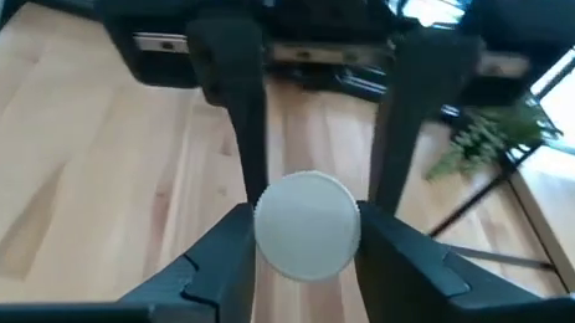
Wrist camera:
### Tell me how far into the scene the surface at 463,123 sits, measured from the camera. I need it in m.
The camera is 0.622 m from the surface at 463,123.

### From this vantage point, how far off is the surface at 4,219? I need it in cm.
It's about 31.5 cm away.

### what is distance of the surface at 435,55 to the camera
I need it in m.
Approximately 0.169 m.

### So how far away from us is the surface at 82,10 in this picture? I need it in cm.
Close to 50.4 cm.

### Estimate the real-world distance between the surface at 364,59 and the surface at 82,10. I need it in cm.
Straight line: 47.0 cm.

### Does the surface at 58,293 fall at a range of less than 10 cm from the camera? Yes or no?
no

